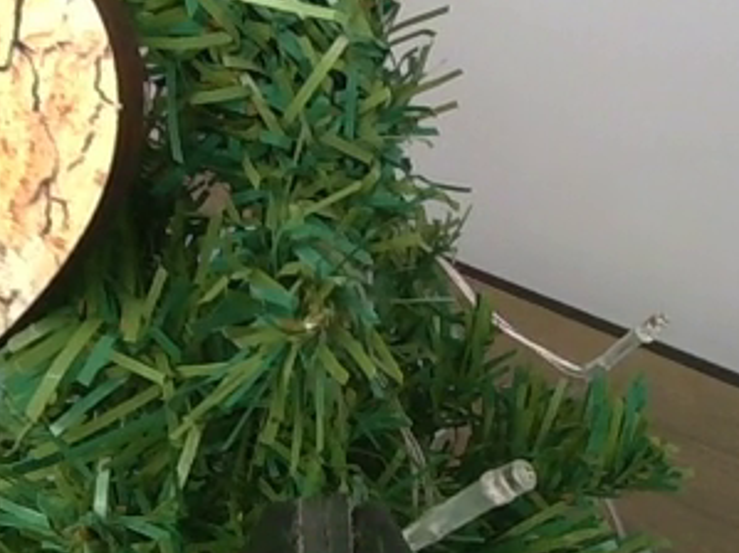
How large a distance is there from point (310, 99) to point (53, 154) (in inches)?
1.60

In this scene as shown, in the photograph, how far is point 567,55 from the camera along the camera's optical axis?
2.236 ft

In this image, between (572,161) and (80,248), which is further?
(572,161)

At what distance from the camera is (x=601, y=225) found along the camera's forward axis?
738 millimetres

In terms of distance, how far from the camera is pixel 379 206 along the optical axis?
162 millimetres

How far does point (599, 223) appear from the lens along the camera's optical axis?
73.7cm

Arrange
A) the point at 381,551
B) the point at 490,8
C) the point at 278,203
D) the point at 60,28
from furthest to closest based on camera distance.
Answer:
the point at 490,8
the point at 278,203
the point at 60,28
the point at 381,551

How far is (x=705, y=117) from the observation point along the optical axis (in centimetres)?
65.5

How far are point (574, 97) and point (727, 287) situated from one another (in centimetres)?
17.6

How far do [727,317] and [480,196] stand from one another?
0.204 meters

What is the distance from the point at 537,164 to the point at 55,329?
0.624 meters

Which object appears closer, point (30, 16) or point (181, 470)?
point (30, 16)

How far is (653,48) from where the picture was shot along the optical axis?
648mm

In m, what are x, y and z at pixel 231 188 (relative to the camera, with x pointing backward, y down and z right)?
(-0.147, -0.014, -0.021)

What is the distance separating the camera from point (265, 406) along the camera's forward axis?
0.153 m

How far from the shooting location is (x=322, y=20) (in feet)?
0.478

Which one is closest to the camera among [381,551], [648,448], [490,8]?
[381,551]

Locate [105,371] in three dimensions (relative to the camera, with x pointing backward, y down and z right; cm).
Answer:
(-14.9, 1.5, -4.1)

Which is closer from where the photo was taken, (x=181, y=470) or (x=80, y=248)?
(x=80, y=248)

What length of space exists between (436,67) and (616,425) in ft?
1.857

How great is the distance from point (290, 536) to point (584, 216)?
2.238 ft

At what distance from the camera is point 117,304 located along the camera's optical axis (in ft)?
0.481

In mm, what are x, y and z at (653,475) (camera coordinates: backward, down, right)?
(-206, 41, 58)
